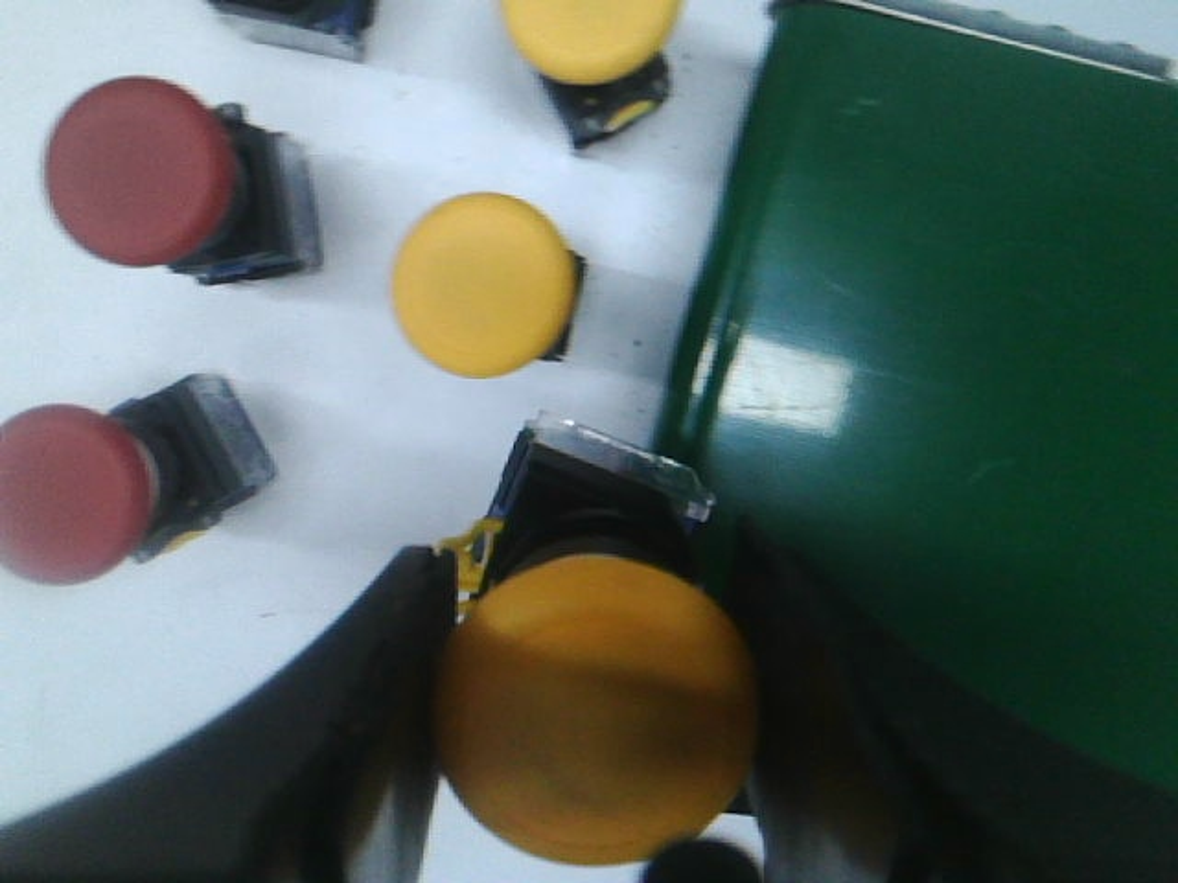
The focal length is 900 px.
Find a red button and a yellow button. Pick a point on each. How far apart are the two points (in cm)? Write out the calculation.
Red button: pixel (140, 164), depth ≈ 18.4 cm
Yellow button: pixel (485, 275), depth ≈ 18.6 cm
Difference across the image ≈ 7.3 cm
Depth difference = 18.6 - 18.4 = 0.2 cm
Distance = sqrt(difference across the image^2 + depth difference^2) = sqrt(7.3^2 + 0.2^2) = 7.3 cm
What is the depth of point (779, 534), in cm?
19.4
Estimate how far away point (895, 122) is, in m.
0.187
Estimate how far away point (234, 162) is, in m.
0.190
